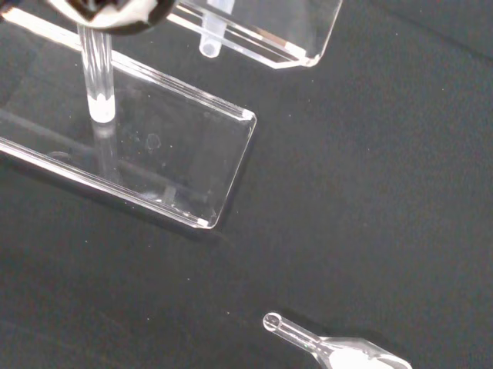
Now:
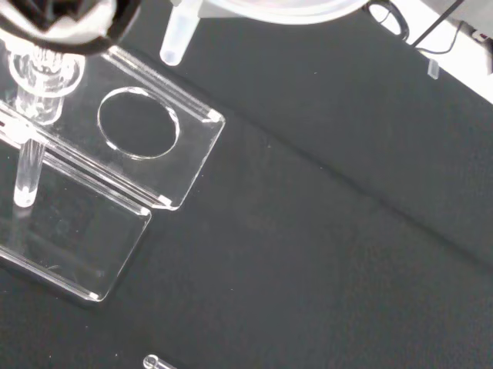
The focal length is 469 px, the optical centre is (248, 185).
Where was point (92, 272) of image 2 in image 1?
[195, 195]
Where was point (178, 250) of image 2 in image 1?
[295, 160]
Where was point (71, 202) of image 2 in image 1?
[158, 112]
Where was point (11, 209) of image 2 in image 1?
[90, 127]
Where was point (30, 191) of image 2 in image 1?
[106, 99]
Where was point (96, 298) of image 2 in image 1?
[206, 225]
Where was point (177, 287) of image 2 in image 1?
[300, 205]
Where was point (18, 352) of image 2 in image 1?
[123, 296]
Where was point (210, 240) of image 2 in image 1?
[334, 143]
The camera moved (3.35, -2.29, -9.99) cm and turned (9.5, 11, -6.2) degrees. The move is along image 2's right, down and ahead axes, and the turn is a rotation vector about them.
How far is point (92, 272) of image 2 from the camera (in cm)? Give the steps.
In image 1: (195, 195)
Lens distortion: small
Without the rotation = (195, 195) rotated by (-9.5, -11, 6.2) degrees = (94, 265)
Parallax in y = 265 - 272 = -7 px, too small to triangulate
Estimated depth: about 40.6 cm
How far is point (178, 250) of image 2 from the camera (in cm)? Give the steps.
In image 1: (295, 160)
Lens distortion: small
Without the rotation = (295, 160) rotated by (-9.5, -11, 6.2) degrees = (203, 238)
Parallax in x = 203 - 178 = 25 px
Pixels from centre = 203 - 248 = -45 px
Depth = (focal length * move right - pixels from centre * move ahead) / parallax = (469 * 3.35 - (-45) * (-9.99)) / 25 = (1571.15 - 449.55) / 25 = 1121.6 / 25 = 44.9 cm
